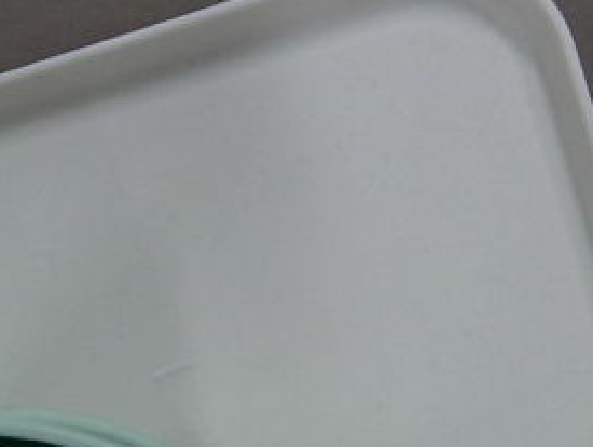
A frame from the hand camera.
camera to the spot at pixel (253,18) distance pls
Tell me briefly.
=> 25.3cm from the camera.
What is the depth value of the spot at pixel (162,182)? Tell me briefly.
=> Roughly 25.2cm from the viewpoint.
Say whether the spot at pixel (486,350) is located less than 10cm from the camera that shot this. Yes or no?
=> no
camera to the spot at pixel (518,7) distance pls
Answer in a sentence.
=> It's 25.1cm away.
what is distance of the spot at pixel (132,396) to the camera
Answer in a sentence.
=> The spot at pixel (132,396) sits about 24.7cm away.
